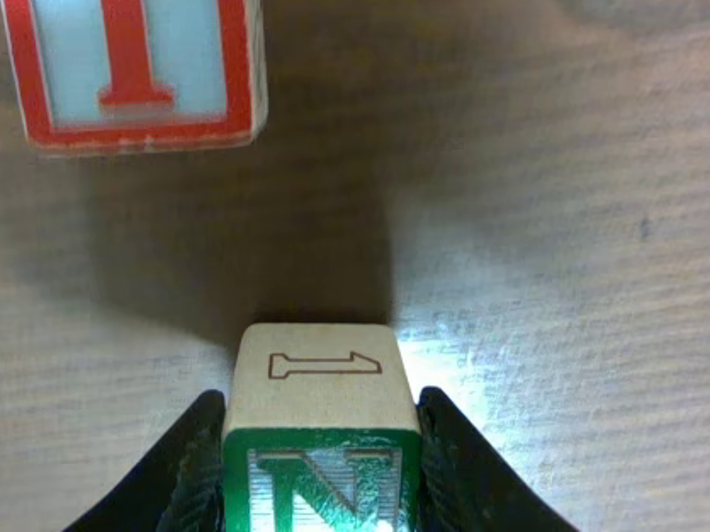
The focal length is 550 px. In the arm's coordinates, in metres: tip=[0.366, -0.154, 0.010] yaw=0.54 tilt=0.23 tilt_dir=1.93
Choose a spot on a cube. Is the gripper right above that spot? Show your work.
Cube: at (320, 447)
Spot straight below the gripper: (305, 421)
Gap right in the image ≈ 0.001 m
Gap up in the image ≈ 0.006 m, ignoring height (the point only appears below the landing spot because of the viewpoint)
Image right, in the arm's axes = (cos(yaw), sin(yaw)) = (cos(0.54), sin(0.54)) = (0.858, 0.514)
Image up, in the arm's axes = (-sin(yaw), cos(yaw)) = (-0.514, 0.858)
Move = gap right × image right + gap up × image up = 0.001 × (0.858, 0.514) + 0.006 × (-0.514, 0.858) = (-0.002, 0.006) m
Goal = tip + move = (0.366, -0.154) + (-0.002, 0.006) = (0.364, -0.148) m
Length of the move = √((-0.002)² + 0.006²) = 0.006 m
Lined up (within 0.02 m)? 0.006 < 0.02, so yes
